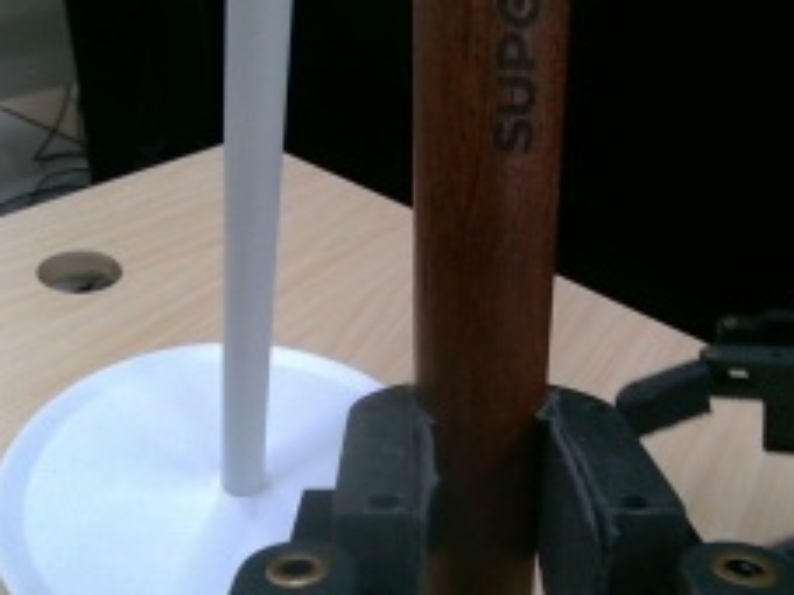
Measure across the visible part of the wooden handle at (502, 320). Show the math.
True span ≈ 1.6 cm
Edges: (417, 320), (550, 320)
Span in pixels = 550 - 417 = 133 px
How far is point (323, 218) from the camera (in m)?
0.579
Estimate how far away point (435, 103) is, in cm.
8.3
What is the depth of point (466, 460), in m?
0.095
